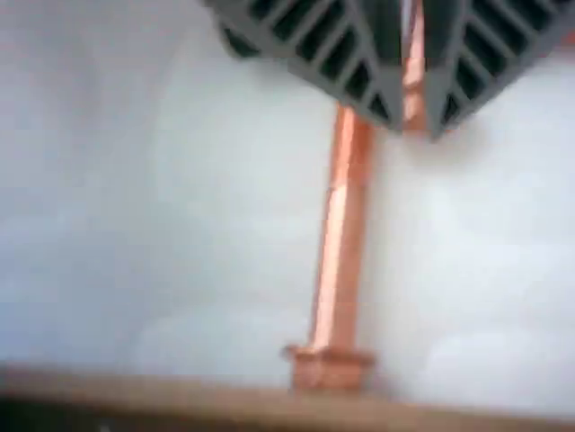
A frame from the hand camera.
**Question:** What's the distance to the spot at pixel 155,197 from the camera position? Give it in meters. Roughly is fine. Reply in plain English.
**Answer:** The spot at pixel 155,197 sits 0.20 meters from the camera.

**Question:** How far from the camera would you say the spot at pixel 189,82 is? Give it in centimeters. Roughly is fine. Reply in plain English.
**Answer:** From where the picture was taken, the spot at pixel 189,82 is about 19 centimeters away.

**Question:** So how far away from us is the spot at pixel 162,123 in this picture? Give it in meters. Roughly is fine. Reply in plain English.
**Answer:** From where the picture was taken, the spot at pixel 162,123 is about 0.19 meters away.

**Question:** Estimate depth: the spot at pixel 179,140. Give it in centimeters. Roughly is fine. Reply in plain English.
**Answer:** The estimated depth of the spot at pixel 179,140 from the camera is 20 centimeters.

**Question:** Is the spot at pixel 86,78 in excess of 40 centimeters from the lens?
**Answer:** No.

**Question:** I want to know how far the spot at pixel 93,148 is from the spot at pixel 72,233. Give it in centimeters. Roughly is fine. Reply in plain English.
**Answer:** The segment joining the spot at pixel 93,148 and the spot at pixel 72,233 has a length of 4 centimeters.

